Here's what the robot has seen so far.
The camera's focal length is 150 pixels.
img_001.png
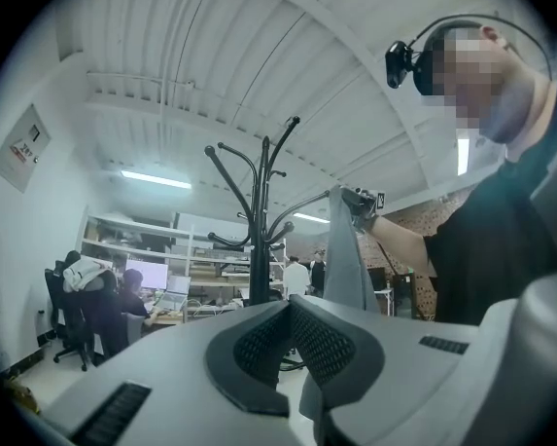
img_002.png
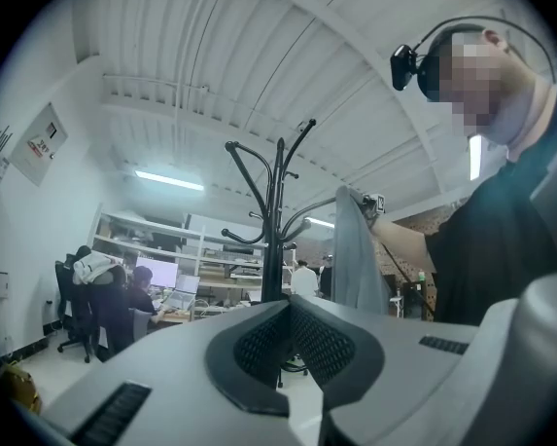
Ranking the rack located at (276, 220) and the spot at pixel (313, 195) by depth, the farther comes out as the spot at pixel (313, 195).
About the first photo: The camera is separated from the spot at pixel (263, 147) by 0.49 m.
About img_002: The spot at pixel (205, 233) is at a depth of 2.45 m.
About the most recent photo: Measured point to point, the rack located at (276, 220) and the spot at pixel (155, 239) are 4.43 m apart.
